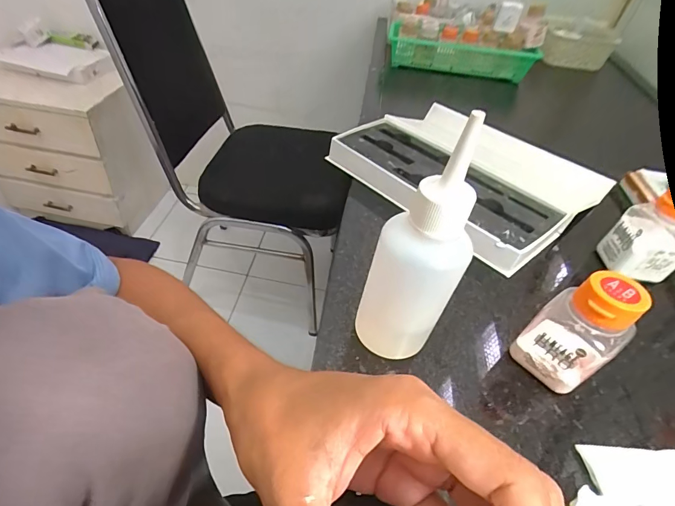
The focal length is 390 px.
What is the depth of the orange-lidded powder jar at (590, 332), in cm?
22.6
